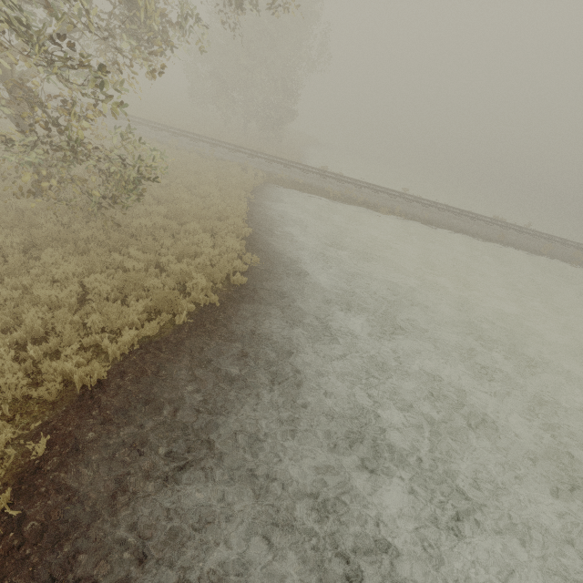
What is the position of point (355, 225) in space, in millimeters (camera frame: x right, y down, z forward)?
(3986, -4099, 18094)

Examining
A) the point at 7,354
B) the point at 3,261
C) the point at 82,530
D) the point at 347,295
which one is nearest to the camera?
the point at 82,530

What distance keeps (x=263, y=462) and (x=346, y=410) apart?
7.58ft

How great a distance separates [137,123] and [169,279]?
1888 centimetres

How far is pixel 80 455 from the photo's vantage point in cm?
466

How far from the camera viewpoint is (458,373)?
9000 millimetres

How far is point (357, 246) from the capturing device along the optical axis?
15.3 m

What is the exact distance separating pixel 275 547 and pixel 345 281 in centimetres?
883

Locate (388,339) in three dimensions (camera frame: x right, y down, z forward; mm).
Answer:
(3133, 1544, 9414)

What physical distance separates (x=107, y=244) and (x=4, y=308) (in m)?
3.51

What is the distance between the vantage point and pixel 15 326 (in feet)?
19.5

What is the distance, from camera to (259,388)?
6578 millimetres

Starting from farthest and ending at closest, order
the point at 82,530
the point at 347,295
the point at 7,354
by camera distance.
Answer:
1. the point at 347,295
2. the point at 7,354
3. the point at 82,530

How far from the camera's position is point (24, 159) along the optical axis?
679 cm

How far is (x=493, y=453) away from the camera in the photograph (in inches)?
274

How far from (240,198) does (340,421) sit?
12.7 meters

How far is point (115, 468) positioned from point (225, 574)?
2274 mm

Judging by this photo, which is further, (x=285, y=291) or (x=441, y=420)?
(x=285, y=291)

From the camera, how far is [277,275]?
417 inches

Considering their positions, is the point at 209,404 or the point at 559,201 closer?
the point at 209,404

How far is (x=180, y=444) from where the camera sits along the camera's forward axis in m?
5.22

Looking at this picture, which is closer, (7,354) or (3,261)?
(7,354)
